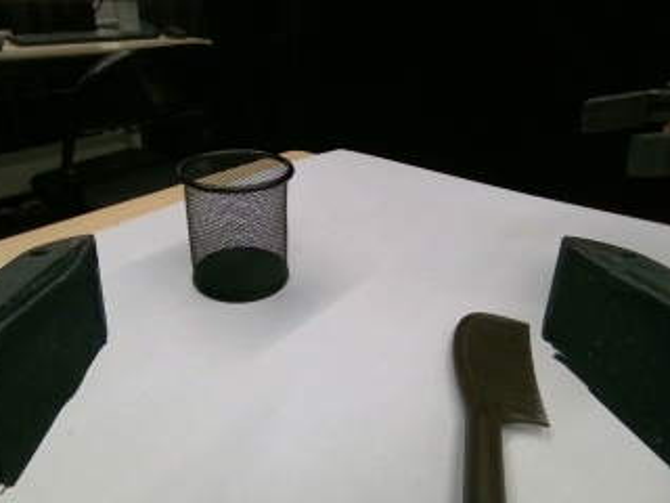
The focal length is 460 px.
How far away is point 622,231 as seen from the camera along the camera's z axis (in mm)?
508

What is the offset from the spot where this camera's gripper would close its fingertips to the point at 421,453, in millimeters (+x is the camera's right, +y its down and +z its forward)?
(46, 106, 136)

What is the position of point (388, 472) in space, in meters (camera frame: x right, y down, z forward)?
(0.027, 0.114, 0.236)

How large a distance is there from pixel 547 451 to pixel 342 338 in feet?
0.457

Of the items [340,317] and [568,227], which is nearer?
[340,317]

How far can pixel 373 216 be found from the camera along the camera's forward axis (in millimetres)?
512

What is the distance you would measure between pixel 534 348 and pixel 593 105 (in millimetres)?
187

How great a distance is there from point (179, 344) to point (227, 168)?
152 millimetres

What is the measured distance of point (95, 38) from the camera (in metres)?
1.321

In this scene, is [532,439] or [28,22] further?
[28,22]

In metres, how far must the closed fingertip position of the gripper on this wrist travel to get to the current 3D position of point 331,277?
0.287

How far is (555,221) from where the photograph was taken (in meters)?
0.527

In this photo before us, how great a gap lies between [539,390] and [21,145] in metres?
2.020

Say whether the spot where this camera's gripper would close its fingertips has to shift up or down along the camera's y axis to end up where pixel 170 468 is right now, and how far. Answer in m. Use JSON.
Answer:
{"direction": "down", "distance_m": 0.110}

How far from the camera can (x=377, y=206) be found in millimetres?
540

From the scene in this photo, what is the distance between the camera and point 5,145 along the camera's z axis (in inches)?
65.05

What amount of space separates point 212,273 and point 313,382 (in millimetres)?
121

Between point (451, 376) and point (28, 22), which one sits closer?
point (451, 376)

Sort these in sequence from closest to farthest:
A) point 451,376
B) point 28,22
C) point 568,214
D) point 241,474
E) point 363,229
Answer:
point 241,474
point 451,376
point 363,229
point 568,214
point 28,22

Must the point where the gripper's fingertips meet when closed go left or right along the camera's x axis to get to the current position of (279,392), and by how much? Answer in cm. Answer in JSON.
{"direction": "left", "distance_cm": 3.4}

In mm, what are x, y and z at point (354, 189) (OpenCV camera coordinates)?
(24, -78, 581)

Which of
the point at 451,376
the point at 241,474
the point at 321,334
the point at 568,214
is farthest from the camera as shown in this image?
the point at 568,214

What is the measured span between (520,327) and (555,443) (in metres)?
0.101

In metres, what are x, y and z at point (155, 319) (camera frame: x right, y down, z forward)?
(-0.135, 0.051, 0.333)

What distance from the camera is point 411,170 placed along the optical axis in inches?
25.84

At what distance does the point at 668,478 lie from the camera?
0.808ft

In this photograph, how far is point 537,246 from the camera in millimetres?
470
